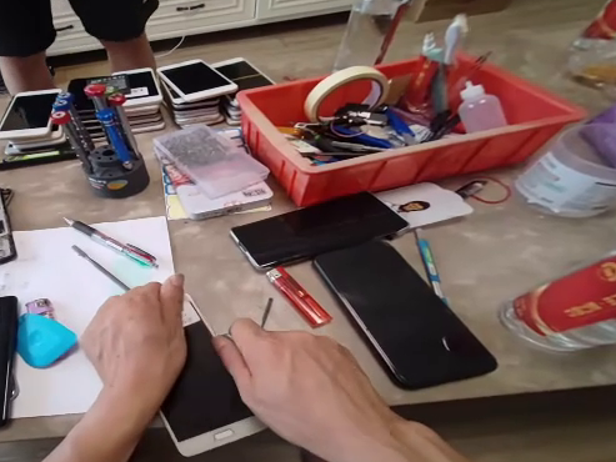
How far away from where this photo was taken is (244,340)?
27.6 centimetres

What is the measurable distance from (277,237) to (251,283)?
140 millimetres

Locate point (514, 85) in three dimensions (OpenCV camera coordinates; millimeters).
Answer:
(204, -203, 530)

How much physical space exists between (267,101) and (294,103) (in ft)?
0.135

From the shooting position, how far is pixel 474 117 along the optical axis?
55.5cm

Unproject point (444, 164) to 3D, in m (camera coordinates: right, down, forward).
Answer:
(0.135, -0.093, 0.504)

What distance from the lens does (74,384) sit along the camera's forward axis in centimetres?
27.4

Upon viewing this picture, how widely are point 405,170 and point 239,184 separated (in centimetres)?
17.3

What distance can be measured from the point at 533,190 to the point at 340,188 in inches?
7.53

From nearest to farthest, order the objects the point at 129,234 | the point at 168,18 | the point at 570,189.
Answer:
the point at 129,234 < the point at 570,189 < the point at 168,18

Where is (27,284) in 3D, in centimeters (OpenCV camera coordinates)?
(-27.9, 7.3, 33.3)

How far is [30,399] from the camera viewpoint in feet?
0.852

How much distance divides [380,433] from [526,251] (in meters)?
0.302

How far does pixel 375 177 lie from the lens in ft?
1.531

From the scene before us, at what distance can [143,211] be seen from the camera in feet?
1.410

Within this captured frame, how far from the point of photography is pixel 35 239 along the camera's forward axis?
372 millimetres

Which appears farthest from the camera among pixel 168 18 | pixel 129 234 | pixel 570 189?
pixel 168 18

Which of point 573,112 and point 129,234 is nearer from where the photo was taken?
point 129,234

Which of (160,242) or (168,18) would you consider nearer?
(160,242)

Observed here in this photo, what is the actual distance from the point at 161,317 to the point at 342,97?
0.454 metres

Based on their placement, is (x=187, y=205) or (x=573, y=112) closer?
(x=187, y=205)

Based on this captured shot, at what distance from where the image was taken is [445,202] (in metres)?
0.491

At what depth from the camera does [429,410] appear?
90.4cm
